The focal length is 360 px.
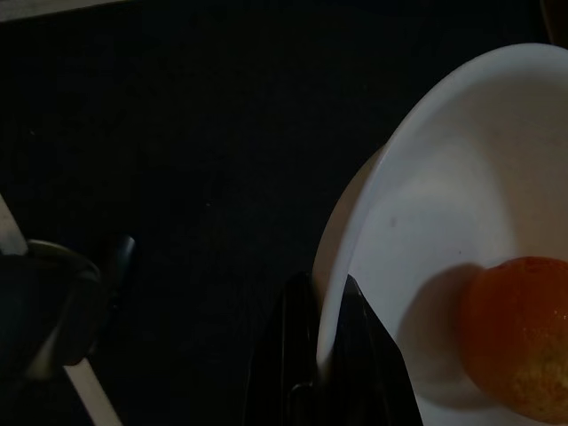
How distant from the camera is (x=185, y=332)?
2.090ft

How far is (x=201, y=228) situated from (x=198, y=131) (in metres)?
0.17

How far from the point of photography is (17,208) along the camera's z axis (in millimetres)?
572

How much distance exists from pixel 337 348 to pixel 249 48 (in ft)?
2.23

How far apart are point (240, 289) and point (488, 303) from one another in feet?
1.88

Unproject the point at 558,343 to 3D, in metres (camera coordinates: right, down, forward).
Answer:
(0.084, 0.041, 0.108)

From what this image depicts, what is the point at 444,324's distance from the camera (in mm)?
137

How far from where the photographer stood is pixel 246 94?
66.1cm

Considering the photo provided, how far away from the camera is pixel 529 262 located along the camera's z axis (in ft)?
0.41

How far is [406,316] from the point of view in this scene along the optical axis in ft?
0.42

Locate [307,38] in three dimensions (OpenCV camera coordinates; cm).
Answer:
(4.6, -33.7, 69.7)

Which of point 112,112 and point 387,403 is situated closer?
point 387,403

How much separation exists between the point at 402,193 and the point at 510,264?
0.05m

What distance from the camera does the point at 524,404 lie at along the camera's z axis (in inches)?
4.44

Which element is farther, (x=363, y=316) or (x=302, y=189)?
(x=302, y=189)

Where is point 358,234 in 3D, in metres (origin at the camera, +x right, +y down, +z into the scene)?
(0.015, 0.005, 0.071)

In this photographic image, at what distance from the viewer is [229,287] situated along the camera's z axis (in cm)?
65.6

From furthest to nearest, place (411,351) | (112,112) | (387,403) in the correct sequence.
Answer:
(112,112) > (411,351) > (387,403)

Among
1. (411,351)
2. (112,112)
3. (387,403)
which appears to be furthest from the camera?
(112,112)

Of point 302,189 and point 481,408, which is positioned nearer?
point 481,408

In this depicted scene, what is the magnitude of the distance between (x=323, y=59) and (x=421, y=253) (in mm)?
662

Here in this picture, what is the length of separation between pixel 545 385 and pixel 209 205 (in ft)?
1.91

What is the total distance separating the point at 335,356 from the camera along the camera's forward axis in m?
0.07
